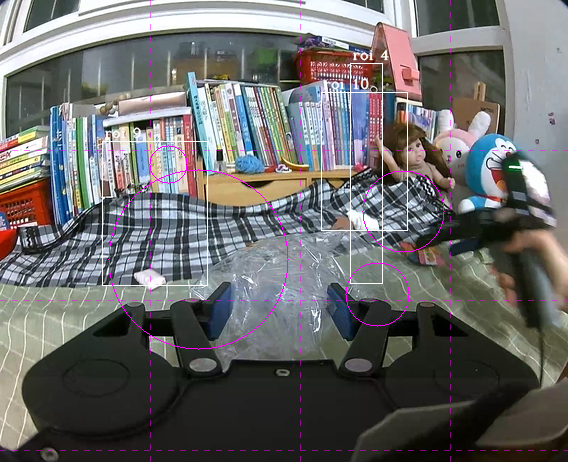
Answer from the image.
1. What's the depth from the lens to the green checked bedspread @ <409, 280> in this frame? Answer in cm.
33.1 cm, roughly.
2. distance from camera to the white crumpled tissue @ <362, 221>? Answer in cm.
It's about 48.5 cm away.
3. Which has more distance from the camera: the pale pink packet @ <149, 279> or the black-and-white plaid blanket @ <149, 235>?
The black-and-white plaid blanket is farther.
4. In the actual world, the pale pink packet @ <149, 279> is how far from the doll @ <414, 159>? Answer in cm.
Estimated: 57.9 cm.
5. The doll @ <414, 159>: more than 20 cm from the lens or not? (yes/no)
Yes.
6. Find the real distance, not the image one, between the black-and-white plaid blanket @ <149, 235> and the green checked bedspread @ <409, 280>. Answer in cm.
They're about 45.3 cm apart.
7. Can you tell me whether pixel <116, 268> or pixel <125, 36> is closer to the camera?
Pixel <116, 268> is the nearer one.
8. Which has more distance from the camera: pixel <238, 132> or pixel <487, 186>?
Farther: pixel <238, 132>
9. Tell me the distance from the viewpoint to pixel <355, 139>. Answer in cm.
The camera is 66.3 cm from pixel <355, 139>.
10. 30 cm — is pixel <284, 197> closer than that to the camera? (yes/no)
No.
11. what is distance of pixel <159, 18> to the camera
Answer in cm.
It's about 51.4 cm away.
